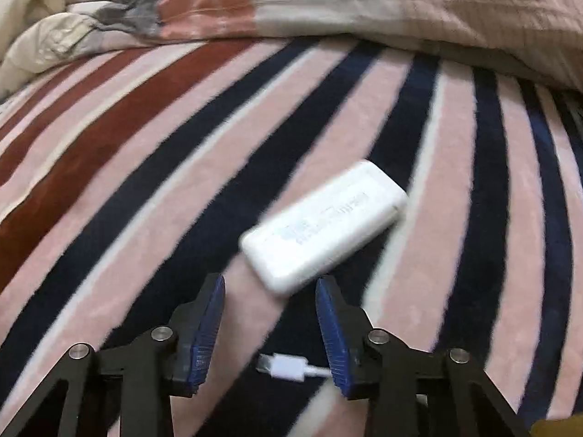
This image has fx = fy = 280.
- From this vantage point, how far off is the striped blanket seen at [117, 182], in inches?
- The depth of the striped blanket seen at [117, 182] is 7.1 in.
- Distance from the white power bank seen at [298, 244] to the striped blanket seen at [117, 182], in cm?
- distance from the striped blanket seen at [117, 182] to the white power bank seen at [298, 244] is roughly 13.7 cm
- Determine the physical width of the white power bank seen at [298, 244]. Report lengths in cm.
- In reality, the white power bank seen at [298, 244] is 3.6 cm wide.
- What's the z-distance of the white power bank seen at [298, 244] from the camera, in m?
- Along the camera's viewing axis, the white power bank seen at [298, 244] is 0.127 m out.
